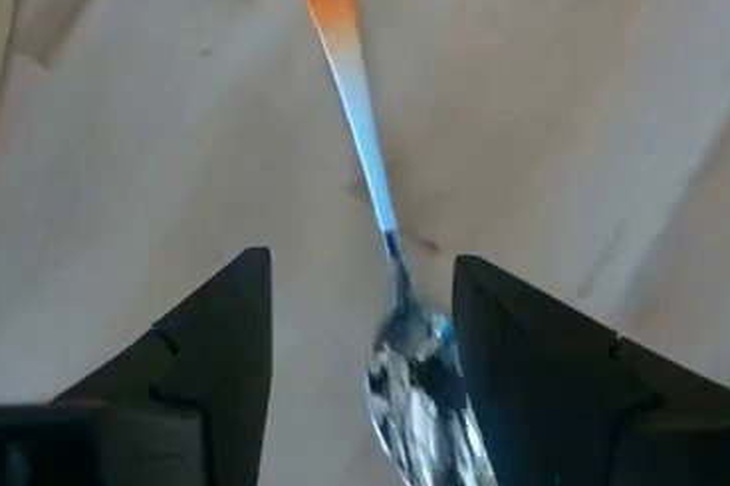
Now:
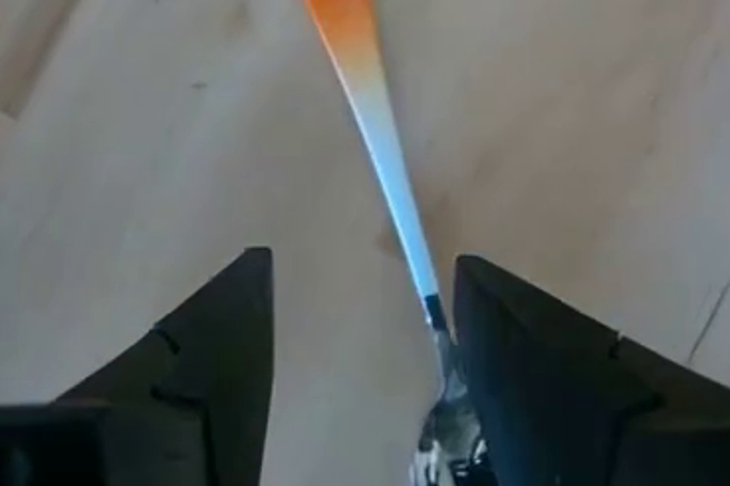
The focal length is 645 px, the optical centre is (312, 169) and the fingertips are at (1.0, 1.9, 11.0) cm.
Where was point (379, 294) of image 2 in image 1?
[347, 231]
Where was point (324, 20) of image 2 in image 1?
[316, 7]
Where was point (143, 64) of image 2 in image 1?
[161, 28]
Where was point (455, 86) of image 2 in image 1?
[418, 67]
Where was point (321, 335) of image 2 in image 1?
[299, 261]
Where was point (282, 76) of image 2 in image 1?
[278, 47]
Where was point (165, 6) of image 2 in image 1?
out of view
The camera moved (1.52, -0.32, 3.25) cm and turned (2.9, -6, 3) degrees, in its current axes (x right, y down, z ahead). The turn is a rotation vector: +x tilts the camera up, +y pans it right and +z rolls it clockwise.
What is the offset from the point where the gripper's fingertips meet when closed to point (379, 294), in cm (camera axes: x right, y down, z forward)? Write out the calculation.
In image 1: (347, 231)
Lens distortion: small
With the camera's turn undone = (347, 231) rotated by (-2.9, 6, -3) degrees = (420, 261)
Disparity in x = 420 - 379 = 41 px
Pixels from centre = 420 - 312 = 108 px
Depth = (focal length * move right - pixels from centre * move ahead) / disparity = (645 * 1.52 - 108 * 3.25) / 41 = (980.4 - 351) / 41 = 629.4 / 41 = 15.4 cm
Right of the camera = (x - centre x) * depth / focal length = (379 - 312) * 15.4 / 645 = 1.6 cm
Down from the camera = (y - centre y) * depth / focal length = (294 - 169) * 15.4 / 645 = 3.0 cm
Offset = (right, down, depth) - fingertips = (1.6, 3.0, 15.4) - (1.0, 1.9, 11.0) = (0.6, 1.1, 4.4) cm
Between the fingers? no
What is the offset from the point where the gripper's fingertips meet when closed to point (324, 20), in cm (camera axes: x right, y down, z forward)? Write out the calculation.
In image 1: (316, 7)
Lens distortion: small
With the camera's turn undone = (316, 7) rotated by (-2.9, 6, -3) degrees = (376, 39)
Disparity in x = 376 - 324 = 52 px
Pixels from centre = 376 - 312 = 64 px
Depth = (focal length * move right - pixels from centre * move ahead) / disparity = (645 * 1.52 - 64 * 3.25) / 52 = (980.4 - 208) / 52 = 772.4 / 52 = 14.9 cm
Right of the camera = (x - centre x) * depth / focal length = (324 - 312) * 14.9 / 645 = 0.3 cm
Down from the camera = (y - centre y) * depth / focal length = (20 - 169) * 14.9 / 645 = -3.4 cm
Offset = (right, down, depth) - fingertips = (0.3, -3.4, 14.9) - (1.0, 1.9, 11.0) = (-0.7, -5.3, 3.9) cm
Between the fingers? no
